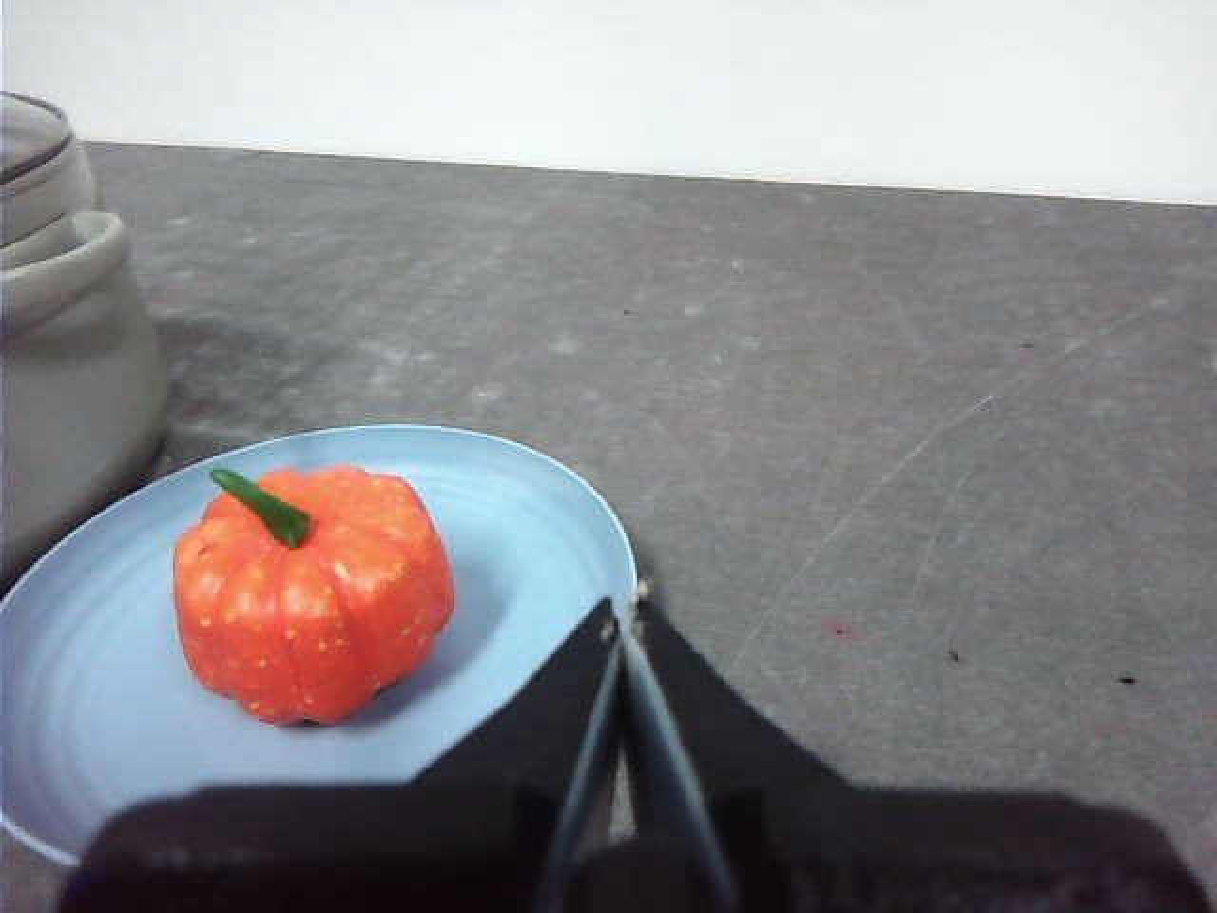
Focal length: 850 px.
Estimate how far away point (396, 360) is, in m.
0.46
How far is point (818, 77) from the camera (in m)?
0.69
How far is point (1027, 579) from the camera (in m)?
0.31
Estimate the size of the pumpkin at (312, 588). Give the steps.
Real span ≈ 7.7 cm
Edge pixels: (305, 472), (322, 721)
Span in the image = √((322 − 305)² + (721 − 472)²) = 250 px
